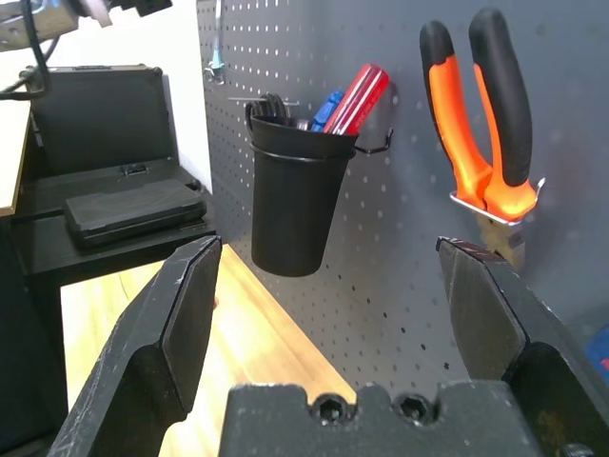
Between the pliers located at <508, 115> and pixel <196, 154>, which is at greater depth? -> pixel <196, 154>
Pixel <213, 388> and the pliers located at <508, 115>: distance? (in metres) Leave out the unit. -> 0.413
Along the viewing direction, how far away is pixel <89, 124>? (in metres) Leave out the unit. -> 1.403
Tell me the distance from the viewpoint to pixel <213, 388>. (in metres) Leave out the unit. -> 0.440
